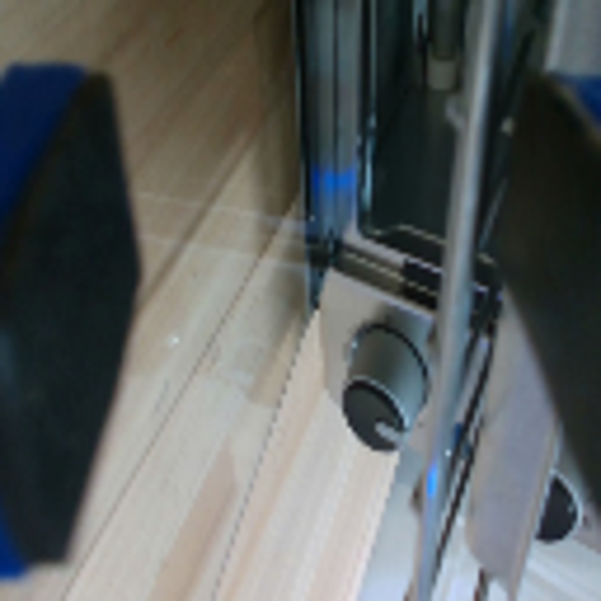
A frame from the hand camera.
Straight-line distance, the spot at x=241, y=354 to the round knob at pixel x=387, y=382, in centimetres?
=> 6.3
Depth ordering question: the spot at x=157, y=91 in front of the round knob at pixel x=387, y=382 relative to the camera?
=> yes
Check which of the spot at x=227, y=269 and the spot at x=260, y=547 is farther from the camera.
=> spot at x=260, y=547
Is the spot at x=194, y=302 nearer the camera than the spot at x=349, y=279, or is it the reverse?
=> spot at x=194, y=302
